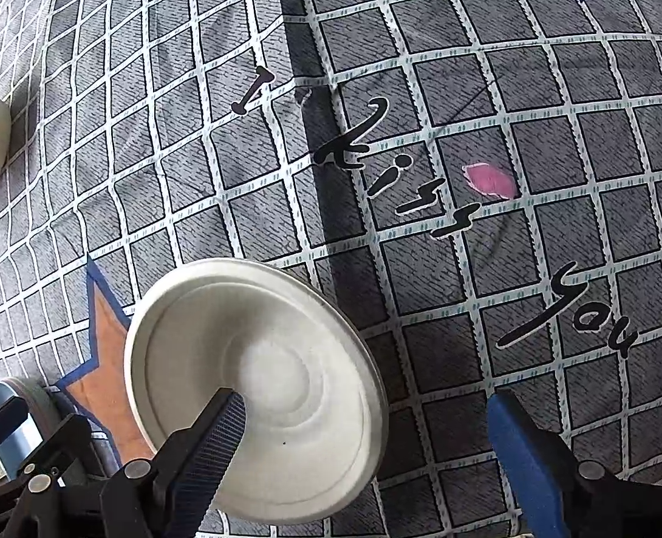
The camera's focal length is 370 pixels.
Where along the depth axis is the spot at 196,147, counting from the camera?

The spot at 196,147 sits about 22.4 centimetres away.

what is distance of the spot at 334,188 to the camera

It's roughly 20.5 centimetres from the lens.

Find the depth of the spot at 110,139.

Roughly 24.1 centimetres from the viewpoint.

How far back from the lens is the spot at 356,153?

Close to 20.1 centimetres.

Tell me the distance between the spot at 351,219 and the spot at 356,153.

Straight line: 3.7 centimetres.

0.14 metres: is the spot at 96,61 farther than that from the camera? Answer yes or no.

yes

